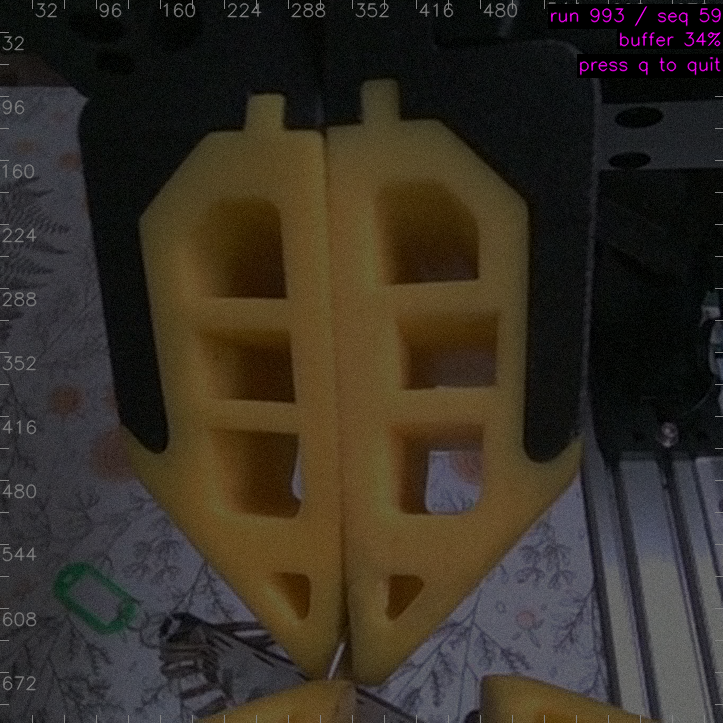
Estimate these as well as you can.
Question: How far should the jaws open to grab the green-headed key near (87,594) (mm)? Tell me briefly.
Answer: The green-headed key near (87,594) measures 25 millimetres across.

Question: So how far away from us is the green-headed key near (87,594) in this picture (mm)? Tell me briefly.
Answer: The depth of the green-headed key near (87,594) is 418 millimetres.

